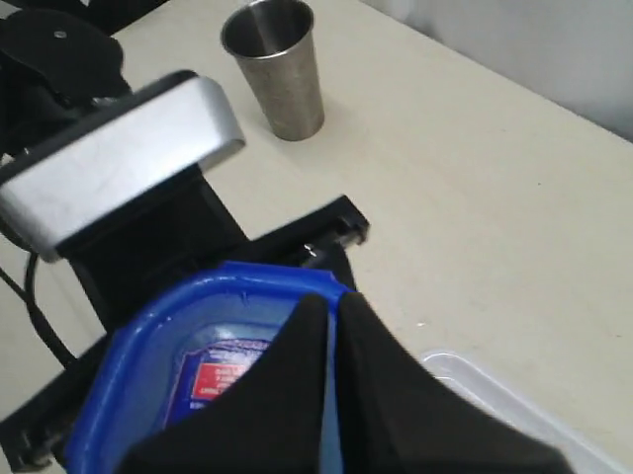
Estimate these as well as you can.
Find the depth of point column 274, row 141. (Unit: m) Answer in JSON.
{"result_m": 0.527}

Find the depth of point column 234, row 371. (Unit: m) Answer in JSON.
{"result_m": 0.136}

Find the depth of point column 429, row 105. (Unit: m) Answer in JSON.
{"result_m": 0.516}

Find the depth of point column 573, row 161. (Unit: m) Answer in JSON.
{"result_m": 0.449}

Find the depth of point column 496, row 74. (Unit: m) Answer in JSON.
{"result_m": 0.522}

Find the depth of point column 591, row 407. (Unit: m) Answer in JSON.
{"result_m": 0.340}

